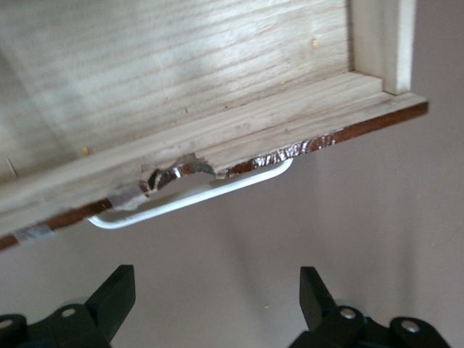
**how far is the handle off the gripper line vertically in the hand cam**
I'd say 18 mm up.

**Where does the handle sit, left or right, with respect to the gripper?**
Going by the photo, left.

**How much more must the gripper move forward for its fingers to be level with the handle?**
It's 77 mm.

